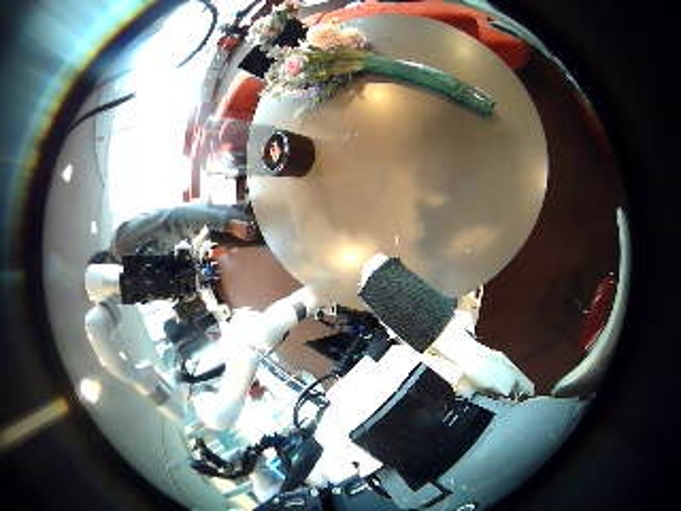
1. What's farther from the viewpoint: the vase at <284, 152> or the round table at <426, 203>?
vase
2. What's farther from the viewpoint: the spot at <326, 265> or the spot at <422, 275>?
spot at <326, 265>
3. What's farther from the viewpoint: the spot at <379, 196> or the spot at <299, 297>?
spot at <299, 297>
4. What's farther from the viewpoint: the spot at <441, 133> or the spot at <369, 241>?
spot at <369, 241>
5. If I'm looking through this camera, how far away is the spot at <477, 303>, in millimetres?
290
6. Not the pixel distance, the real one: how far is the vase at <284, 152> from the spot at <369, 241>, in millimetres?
283
